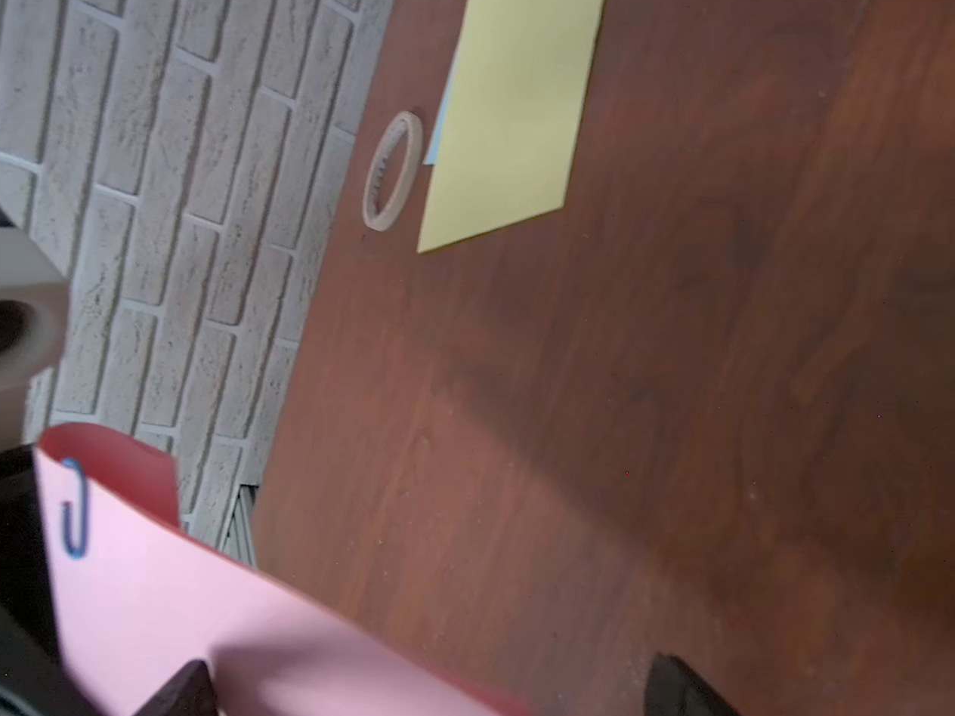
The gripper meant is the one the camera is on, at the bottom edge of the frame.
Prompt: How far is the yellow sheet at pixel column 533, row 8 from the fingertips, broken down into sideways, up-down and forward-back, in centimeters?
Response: 5.2 cm right, 14.2 cm up, 28.0 cm forward.

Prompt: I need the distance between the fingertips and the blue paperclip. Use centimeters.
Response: Around 8.2 cm.

